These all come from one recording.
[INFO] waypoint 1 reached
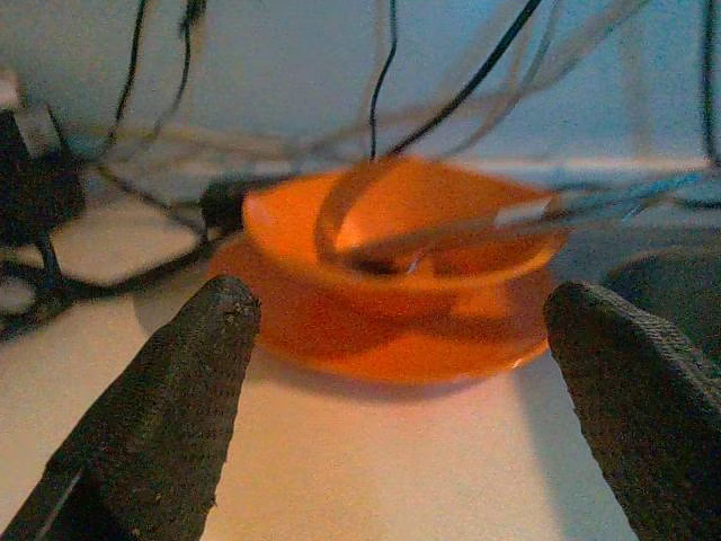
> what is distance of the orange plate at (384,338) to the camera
About 26.6 cm
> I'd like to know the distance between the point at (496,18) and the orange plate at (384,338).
About 27.0 cm
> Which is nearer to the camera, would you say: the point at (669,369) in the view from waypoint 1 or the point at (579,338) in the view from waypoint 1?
The point at (669,369) in the view from waypoint 1
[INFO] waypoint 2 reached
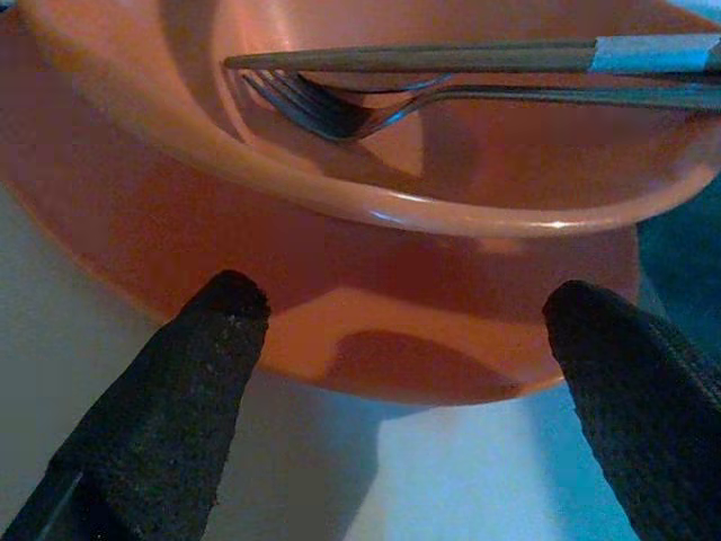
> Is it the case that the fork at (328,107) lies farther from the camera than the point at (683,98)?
Yes
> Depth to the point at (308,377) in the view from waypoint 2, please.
About 10.4 cm
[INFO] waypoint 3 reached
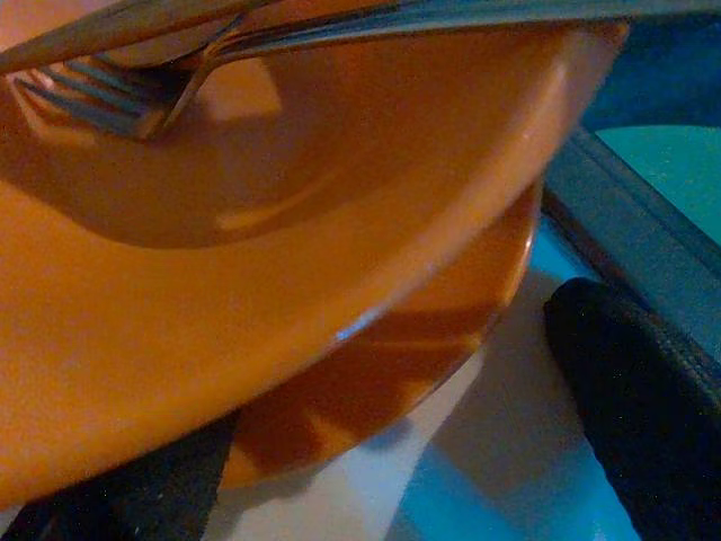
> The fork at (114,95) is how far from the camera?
About 11.6 cm
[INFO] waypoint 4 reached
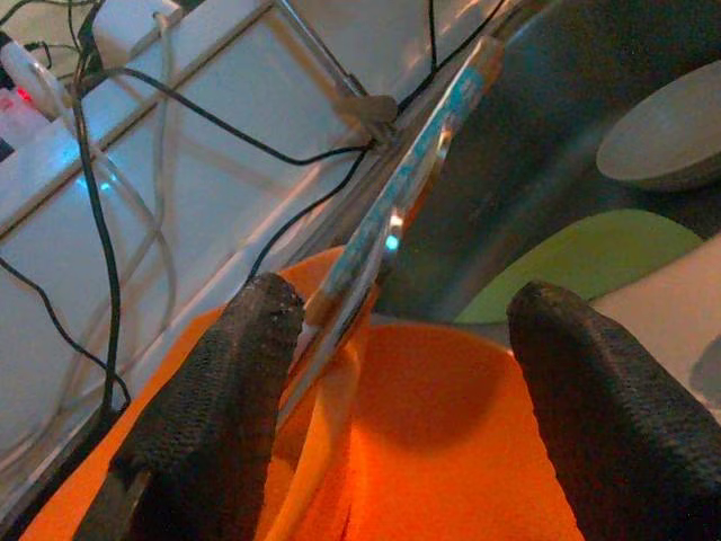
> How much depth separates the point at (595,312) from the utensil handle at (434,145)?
About 3.8 cm
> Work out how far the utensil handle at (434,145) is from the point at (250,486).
About 8.9 cm
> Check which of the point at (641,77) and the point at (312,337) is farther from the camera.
The point at (641,77)
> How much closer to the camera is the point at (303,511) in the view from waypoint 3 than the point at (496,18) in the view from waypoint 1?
26.8 cm
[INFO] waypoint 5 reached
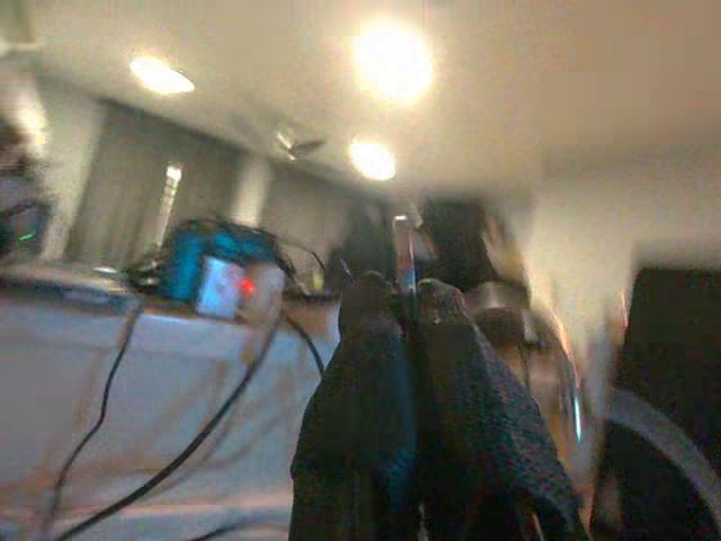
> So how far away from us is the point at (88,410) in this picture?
About 40.8 cm
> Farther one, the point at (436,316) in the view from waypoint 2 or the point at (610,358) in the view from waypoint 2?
The point at (436,316) in the view from waypoint 2
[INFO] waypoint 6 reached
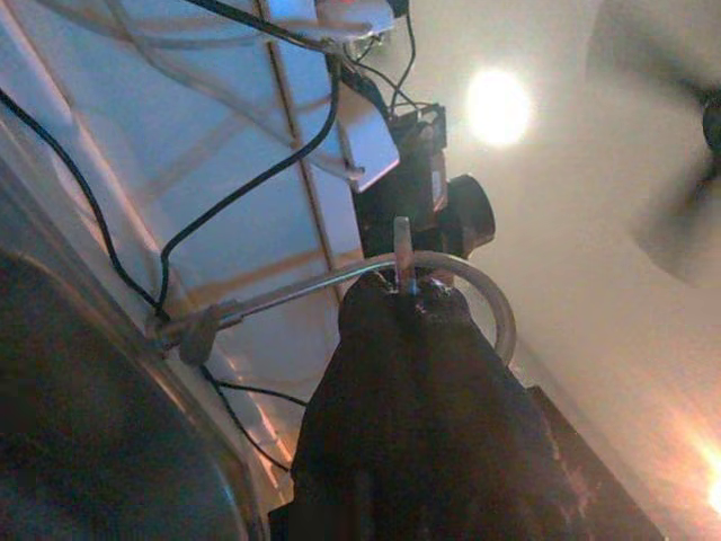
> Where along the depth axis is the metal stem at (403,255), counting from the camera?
About 10.2 cm
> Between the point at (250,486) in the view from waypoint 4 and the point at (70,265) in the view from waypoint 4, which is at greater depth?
The point at (70,265) in the view from waypoint 4
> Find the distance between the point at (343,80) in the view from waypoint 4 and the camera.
About 49.5 cm
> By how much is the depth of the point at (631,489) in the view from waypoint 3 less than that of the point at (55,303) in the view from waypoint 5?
31.3 cm
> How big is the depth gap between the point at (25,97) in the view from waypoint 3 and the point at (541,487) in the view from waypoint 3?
About 2.4 cm
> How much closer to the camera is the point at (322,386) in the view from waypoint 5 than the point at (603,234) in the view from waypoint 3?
4.9 cm
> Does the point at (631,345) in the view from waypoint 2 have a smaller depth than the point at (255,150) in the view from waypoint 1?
Yes
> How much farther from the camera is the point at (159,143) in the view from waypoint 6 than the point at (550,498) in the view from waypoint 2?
26.5 cm
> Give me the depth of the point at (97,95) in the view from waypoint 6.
About 34.1 cm
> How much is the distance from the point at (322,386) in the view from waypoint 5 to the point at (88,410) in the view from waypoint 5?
About 43.0 cm
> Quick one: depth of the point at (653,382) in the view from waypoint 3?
About 6.8 cm
